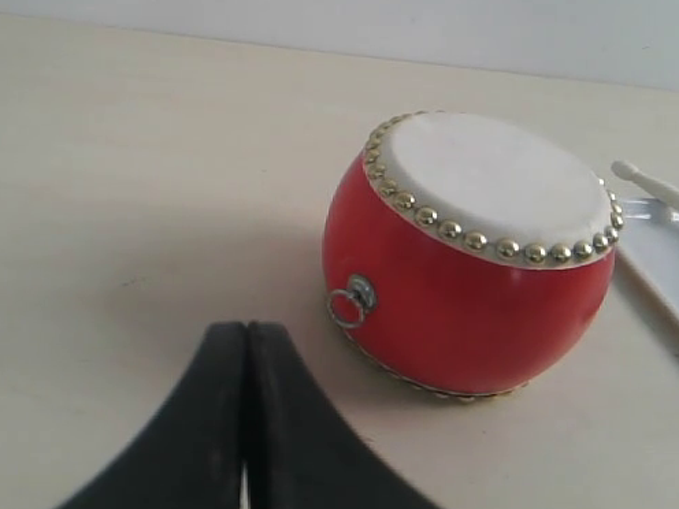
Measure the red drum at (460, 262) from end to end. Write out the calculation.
Real size ≈ 14.3 cm
Edges: (403, 378), (526, 130)
Size in pixels = √((526 − 403)² + (378 − 130)²) = 277 px
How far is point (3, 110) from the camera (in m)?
0.51
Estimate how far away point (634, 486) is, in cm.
31.6
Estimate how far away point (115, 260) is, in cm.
39.2
